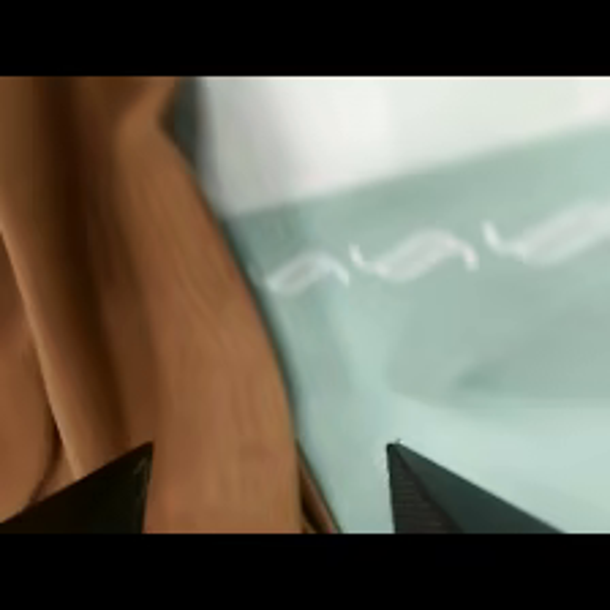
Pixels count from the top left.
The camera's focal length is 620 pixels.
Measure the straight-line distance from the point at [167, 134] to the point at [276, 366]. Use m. 0.081 metres
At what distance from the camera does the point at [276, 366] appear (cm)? 20.7 centimetres
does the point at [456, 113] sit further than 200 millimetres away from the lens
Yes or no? no
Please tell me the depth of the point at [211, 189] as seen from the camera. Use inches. 7.6 inches
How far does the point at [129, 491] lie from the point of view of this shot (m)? 0.169 metres
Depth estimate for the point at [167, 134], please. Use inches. 7.6 inches
